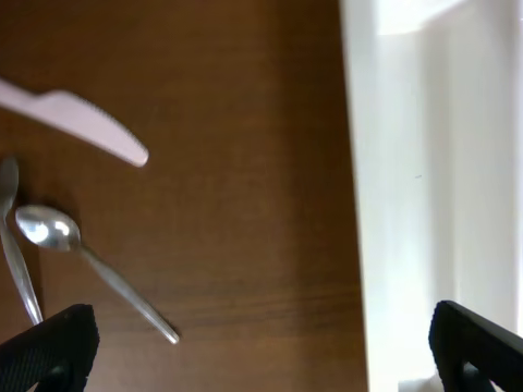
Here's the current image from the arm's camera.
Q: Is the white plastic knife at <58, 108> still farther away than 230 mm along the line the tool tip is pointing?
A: No
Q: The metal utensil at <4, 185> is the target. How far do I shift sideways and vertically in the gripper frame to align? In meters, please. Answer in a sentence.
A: The in-plane displacement from the gripper axis to the metal utensil at <4, 185> amounts to 0.181 m to the left and 0.028 m down.
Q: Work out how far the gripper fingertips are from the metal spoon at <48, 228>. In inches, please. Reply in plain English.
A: Straight-line range from the fingertips to the metal spoon at <48, 228>: 8.5 in.
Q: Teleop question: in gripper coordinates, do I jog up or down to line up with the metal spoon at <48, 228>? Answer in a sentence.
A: To aim directly at the metal spoon at <48, 228>, the end effector must shift, in its own frame, down.
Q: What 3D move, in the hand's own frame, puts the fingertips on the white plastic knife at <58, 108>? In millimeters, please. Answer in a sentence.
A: Using the gripper's own axes, the move from the fingertips to the white plastic knife at <58, 108> is 139 mm to the left, 22 mm up and 167 mm forward.
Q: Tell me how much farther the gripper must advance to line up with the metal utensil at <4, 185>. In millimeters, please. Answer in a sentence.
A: Moving straight along its axis, the tool tip reaches the level of the metal utensil at <4, 185> after 151 mm.
